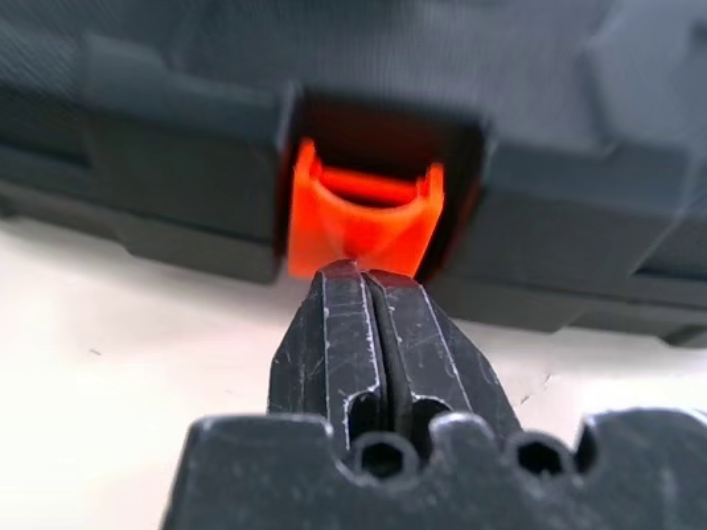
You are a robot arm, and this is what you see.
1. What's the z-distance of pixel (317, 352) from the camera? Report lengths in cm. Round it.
7
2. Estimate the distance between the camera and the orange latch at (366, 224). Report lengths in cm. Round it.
9
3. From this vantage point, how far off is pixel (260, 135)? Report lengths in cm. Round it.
9
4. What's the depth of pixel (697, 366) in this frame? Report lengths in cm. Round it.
15
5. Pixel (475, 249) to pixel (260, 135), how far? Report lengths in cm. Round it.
5
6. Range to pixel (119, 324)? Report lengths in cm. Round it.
13
